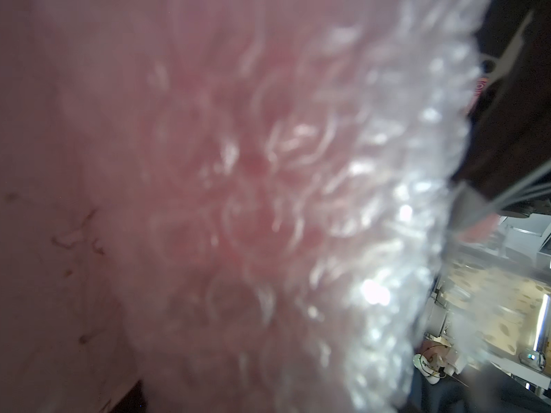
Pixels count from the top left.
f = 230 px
In this image, the depth of the spot at (32, 349) is roughly 5 cm.
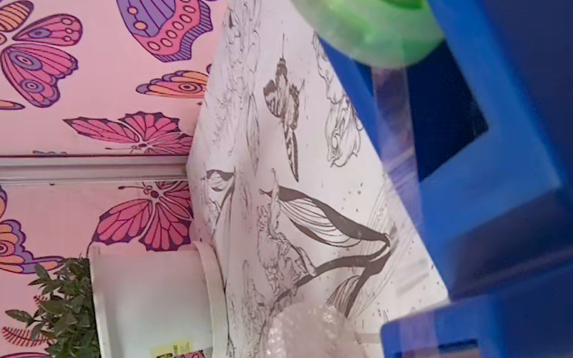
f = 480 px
In this image, the depth of the spot at (13, 343) is roughly 82 cm.
